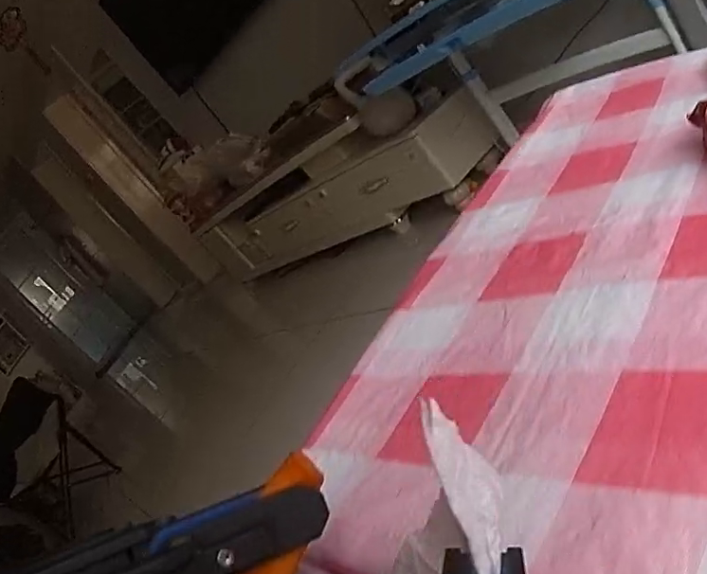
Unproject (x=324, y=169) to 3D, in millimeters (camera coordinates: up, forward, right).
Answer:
(412, 2013, -110)

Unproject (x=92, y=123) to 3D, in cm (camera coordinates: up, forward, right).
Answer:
(122.6, 374.3, -186.5)

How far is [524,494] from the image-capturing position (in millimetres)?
192

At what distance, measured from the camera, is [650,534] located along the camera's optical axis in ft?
0.47

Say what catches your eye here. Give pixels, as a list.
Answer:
- white tissue [461, 474]

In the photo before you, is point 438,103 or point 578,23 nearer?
point 578,23

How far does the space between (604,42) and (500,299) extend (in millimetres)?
1393

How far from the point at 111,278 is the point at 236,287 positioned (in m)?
1.88

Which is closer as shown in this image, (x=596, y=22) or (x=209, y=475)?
(x=596, y=22)

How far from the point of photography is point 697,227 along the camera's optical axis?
0.807 feet

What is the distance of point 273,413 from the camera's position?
1628mm

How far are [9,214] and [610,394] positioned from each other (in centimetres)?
528.3

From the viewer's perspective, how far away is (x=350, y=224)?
2080 millimetres

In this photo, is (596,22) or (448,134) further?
(448,134)

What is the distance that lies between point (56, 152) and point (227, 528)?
15.612 feet

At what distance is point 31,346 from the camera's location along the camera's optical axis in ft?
14.49

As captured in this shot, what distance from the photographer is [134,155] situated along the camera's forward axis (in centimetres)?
356.5

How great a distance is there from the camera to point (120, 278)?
4526 mm
